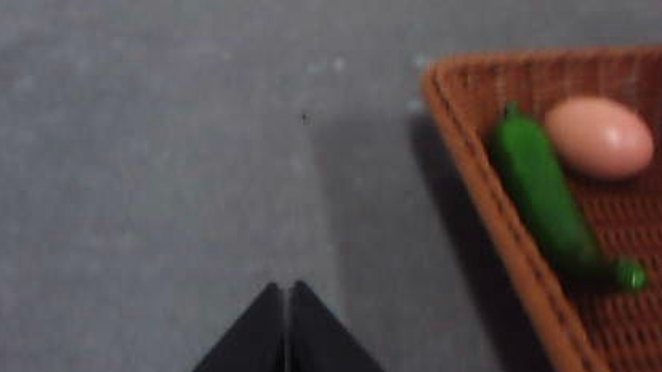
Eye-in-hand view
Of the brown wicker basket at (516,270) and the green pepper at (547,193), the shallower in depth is the brown wicker basket.
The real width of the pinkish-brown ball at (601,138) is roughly 2 inches.
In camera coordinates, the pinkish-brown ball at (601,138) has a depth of 15 inches.
